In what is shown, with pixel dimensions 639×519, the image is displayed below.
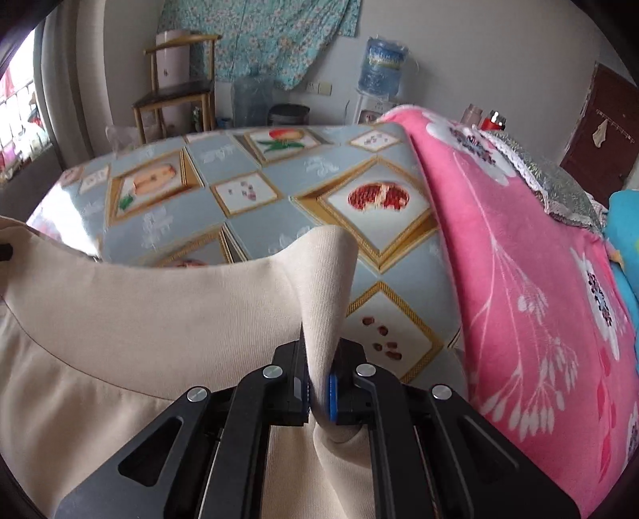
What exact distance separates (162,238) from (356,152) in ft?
0.881

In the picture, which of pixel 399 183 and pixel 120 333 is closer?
pixel 120 333

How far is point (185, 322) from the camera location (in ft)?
0.438

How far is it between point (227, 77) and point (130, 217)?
1.628 meters

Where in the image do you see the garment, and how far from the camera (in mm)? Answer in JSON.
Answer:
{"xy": [140, 304], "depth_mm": 137}

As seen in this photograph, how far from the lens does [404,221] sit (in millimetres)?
214

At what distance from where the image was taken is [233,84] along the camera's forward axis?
119.9 cm

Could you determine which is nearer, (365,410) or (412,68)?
(365,410)

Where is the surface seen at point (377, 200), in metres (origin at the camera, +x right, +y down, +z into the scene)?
(0.062, -0.064, 0.238)

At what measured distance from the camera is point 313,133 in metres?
0.375

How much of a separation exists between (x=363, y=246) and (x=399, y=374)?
108 millimetres

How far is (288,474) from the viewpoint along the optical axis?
0.304 feet

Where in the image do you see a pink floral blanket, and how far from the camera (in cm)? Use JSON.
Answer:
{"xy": [519, 280], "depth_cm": 18.4}

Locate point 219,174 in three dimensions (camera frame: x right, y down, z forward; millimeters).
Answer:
(-123, -113, 279)

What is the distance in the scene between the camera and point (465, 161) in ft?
1.017

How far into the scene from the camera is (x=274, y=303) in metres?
0.150

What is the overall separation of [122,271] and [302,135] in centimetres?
33.2

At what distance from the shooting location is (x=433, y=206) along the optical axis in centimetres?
24.1

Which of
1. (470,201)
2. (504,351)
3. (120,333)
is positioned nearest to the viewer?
(120,333)
